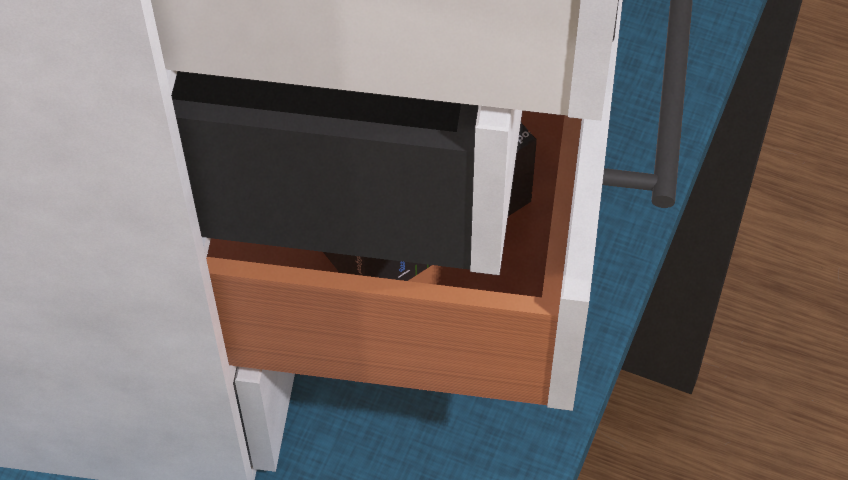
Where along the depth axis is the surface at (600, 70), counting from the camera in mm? 641
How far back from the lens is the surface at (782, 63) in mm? 1456
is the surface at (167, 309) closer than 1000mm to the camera yes
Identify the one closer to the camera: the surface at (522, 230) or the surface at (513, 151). surface at (513, 151)
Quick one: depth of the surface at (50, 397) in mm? 917
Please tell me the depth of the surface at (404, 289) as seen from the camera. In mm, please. 809
